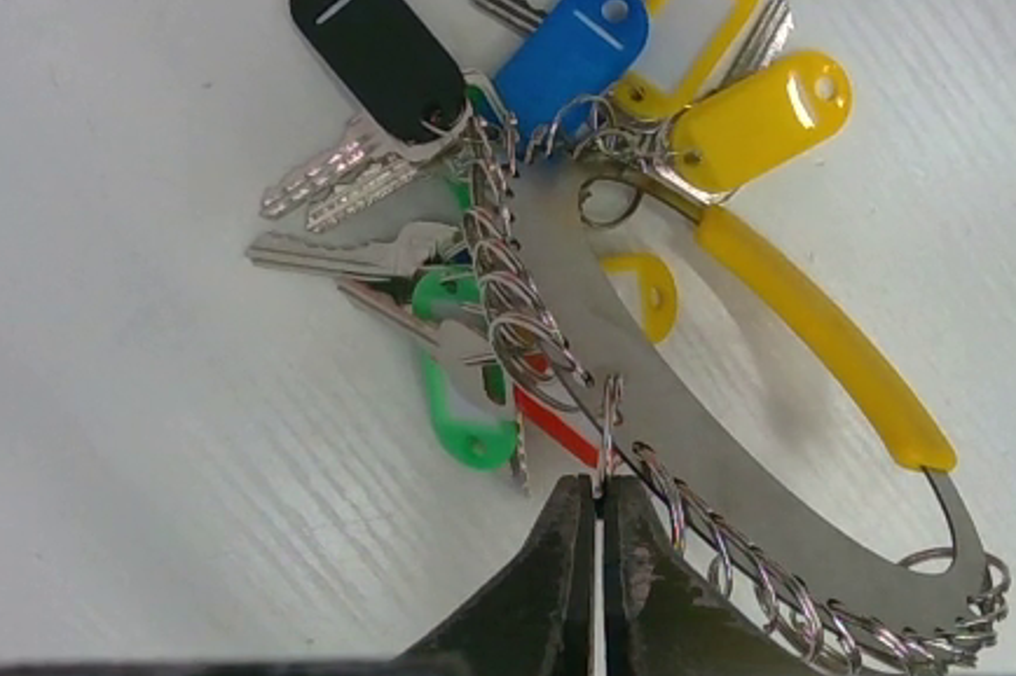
If the photo is rotated 180 degrees, on which side of the blue tag at pixel (586, 45) does the yellow tag at pixel (783, 108) appear, right or left?
(1) left
(2) right
(1)
Between the claim that the black tag at pixel (357, 22) is further left than the yellow tag at pixel (783, 108) and the claim that the yellow tag at pixel (783, 108) is further left than the black tag at pixel (357, 22), which is mistaken, the second claim or the first claim?
(1) the first claim
(2) the second claim
(2)
Reading the image from left to right, which do you come to first, the black tag at pixel (357, 22) or the blue tag at pixel (586, 45)?
(1) the black tag
(2) the blue tag
(1)
